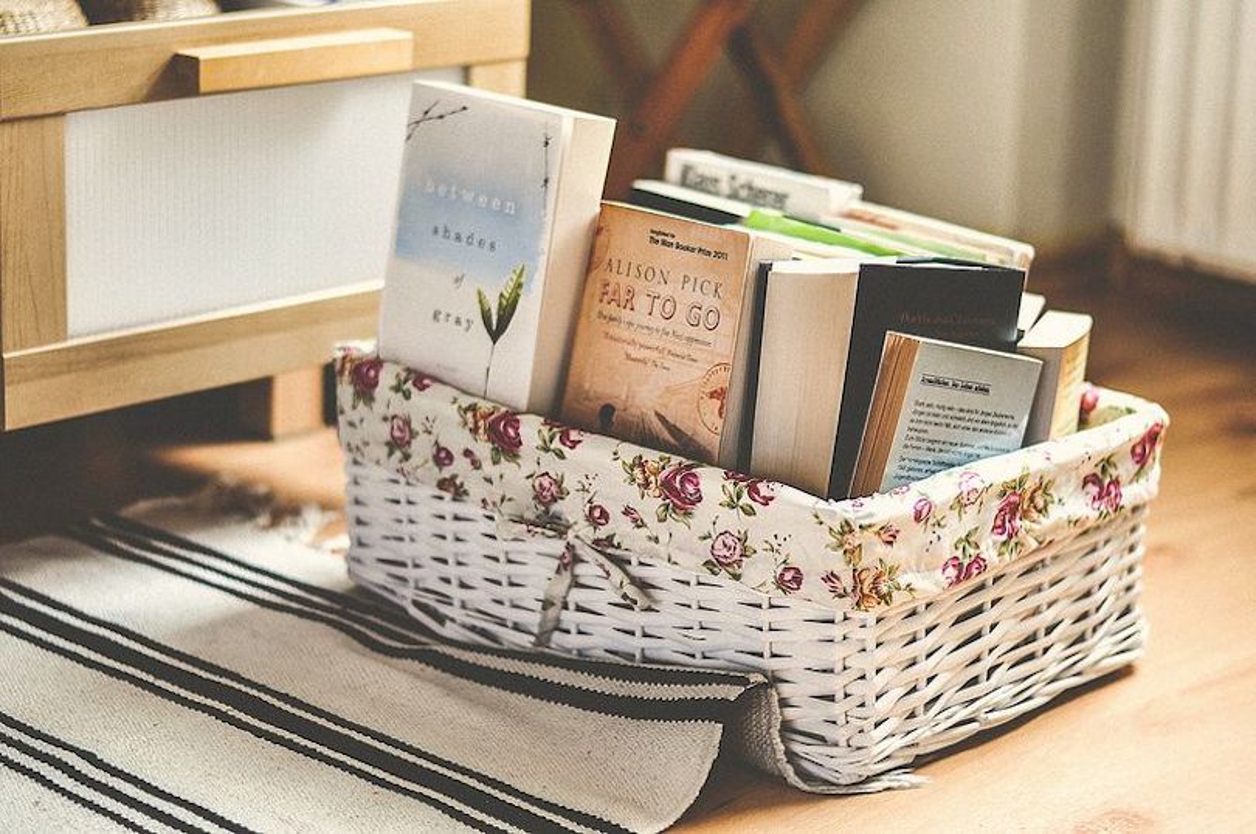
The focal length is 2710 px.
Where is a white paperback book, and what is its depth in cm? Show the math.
Location: (492, 241)
Endpoints: (476, 392), (507, 98)
Size in pixels = sqrt((507 - 476)^2 + (392 - 98)^2) = 296 px
True size ≈ 18.5 cm
Distance = focal length * true size / size in pixels = 2710 * 18.5 / 296 = 169.4 cm
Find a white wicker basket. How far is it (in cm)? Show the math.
Location: (780, 636)
Endpoints: (352, 568), (1134, 654)
Size in pixels = sqrt((1134 - 352)^2 + (654 - 568)^2) = 787 px
True size ≈ 47.3 cm
Distance = focal length * true size / size in pixels = 2710 * 47.3 / 787 = 162.9 cm
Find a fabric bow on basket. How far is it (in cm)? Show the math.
Location: (568, 569)
Endpoints: (500, 520), (645, 609)
Size in pixels = sqrt((645 - 500)^2 + (609 - 520)^2) = 170 px
True size ≈ 10.4 cm
Distance = focal length * true size / size in pixels = 2710 * 10.4 / 170 = 165.8 cm
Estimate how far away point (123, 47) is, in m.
1.770
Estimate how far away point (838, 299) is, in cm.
156.2
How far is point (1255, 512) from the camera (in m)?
1.998
